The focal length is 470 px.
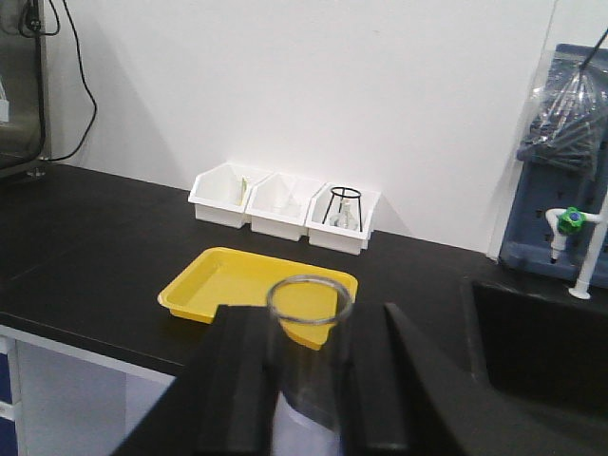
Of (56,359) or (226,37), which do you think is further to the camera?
(226,37)

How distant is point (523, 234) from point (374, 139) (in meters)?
0.461

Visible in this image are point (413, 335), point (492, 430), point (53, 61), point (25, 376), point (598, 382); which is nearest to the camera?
point (492, 430)

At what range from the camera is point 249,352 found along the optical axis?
3.88 inches

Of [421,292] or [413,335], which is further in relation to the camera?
[421,292]

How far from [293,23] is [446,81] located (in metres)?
0.429

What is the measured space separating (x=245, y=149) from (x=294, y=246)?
1.255 ft

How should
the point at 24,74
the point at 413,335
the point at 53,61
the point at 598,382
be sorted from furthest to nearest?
1. the point at 53,61
2. the point at 24,74
3. the point at 598,382
4. the point at 413,335

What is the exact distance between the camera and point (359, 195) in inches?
47.64

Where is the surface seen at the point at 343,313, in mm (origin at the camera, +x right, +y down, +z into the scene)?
(10, 23, 109)

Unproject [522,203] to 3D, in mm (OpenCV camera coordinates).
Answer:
(567, -28, 1201)

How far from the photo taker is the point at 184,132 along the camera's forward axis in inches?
56.15

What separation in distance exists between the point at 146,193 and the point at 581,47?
120.4 centimetres

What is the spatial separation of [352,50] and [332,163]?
0.308 meters

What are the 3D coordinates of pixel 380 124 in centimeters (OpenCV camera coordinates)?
(21.7, -24.4, 126.5)

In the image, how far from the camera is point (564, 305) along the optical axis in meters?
1.055

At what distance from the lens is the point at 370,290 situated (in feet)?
3.271

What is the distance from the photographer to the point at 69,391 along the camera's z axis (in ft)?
3.455

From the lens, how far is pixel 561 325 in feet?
3.502

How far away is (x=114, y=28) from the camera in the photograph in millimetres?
1385

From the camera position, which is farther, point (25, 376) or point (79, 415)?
point (79, 415)

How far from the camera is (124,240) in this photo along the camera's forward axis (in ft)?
3.545

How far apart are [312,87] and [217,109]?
0.294 meters
